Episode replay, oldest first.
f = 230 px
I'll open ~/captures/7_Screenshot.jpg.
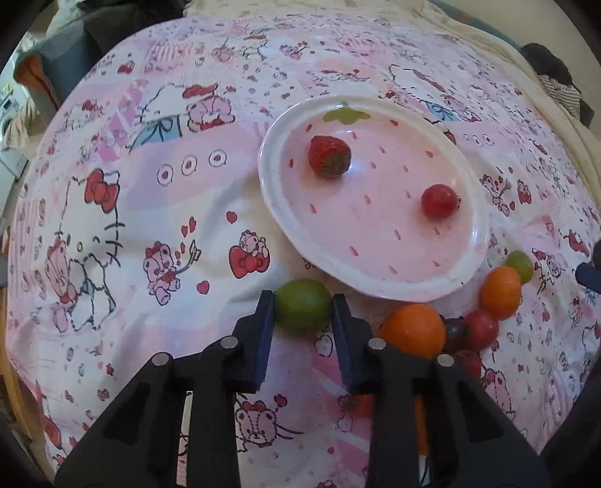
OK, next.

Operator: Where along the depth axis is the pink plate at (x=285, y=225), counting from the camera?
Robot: 13.1 centimetres
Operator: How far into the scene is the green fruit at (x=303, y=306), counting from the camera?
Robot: 11.1 centimetres
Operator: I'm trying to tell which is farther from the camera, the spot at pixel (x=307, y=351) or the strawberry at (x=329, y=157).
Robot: the strawberry at (x=329, y=157)
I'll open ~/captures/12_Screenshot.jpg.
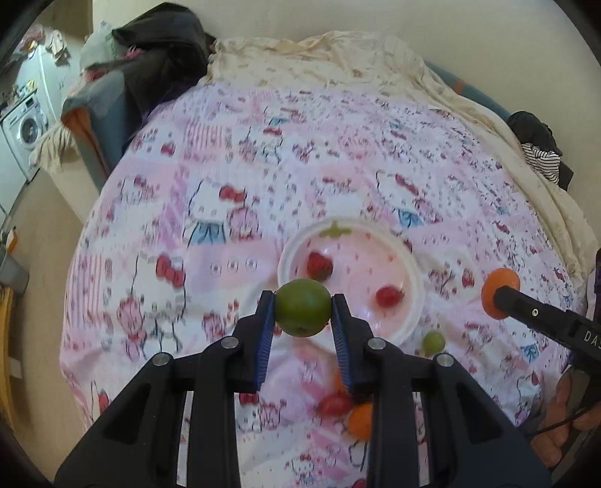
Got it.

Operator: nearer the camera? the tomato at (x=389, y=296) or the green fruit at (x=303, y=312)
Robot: the green fruit
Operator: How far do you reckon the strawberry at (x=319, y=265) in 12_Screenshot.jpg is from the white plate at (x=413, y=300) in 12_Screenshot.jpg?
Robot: 13.9 centimetres
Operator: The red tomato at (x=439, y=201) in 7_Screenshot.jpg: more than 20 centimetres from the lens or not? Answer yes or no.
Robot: no
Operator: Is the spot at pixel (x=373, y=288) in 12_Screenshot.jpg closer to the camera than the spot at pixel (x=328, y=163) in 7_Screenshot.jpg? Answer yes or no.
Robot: no
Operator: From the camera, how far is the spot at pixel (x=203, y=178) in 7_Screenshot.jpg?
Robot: 15.5 centimetres
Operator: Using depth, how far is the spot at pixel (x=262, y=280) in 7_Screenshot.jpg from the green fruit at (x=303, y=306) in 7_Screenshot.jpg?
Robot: 3.3 centimetres
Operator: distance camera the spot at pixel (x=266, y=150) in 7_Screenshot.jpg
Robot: 15.5 centimetres
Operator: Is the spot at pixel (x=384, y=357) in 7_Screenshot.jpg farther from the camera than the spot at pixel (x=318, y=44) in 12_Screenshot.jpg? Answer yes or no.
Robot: no
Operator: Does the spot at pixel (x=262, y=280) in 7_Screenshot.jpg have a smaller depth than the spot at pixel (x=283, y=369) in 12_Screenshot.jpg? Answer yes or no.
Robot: yes
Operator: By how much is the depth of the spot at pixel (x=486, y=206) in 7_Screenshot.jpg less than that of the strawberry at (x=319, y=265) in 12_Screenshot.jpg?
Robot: 12.5 centimetres
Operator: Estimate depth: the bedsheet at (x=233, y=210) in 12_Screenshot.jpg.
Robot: 31.6 centimetres
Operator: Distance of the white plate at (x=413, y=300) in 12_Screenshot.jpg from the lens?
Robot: 28.0 centimetres
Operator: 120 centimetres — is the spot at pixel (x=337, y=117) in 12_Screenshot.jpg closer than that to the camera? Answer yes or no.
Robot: yes
